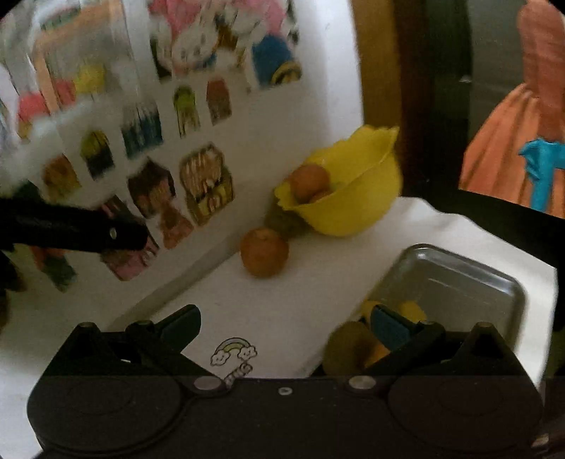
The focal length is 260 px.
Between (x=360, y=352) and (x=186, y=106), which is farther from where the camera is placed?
(x=186, y=106)

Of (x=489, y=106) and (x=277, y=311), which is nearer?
(x=277, y=311)

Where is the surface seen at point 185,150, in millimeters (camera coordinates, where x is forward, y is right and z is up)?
(316, -131, 121)

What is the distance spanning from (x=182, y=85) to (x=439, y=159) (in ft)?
2.086

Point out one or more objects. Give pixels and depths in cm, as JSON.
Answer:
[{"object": "kiwi", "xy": [348, 348], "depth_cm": 22.4}, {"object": "rainbow sticker", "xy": [235, 350], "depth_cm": 29.5}]

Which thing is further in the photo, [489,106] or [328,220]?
[489,106]

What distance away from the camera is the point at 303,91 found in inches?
16.62

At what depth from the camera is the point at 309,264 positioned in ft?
1.265

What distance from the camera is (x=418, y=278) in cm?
32.6

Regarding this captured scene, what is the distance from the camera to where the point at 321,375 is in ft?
0.825

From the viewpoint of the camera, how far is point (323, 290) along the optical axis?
0.347 meters

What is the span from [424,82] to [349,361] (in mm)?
590

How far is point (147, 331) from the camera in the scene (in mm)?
80

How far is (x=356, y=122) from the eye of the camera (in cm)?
47.8

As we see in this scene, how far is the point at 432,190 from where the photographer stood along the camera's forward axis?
671 mm

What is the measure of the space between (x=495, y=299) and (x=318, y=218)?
27.4 cm

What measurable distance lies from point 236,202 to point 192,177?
0.090 m

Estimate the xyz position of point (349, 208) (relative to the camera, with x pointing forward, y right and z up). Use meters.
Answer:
(0.332, 0.082, 0.044)
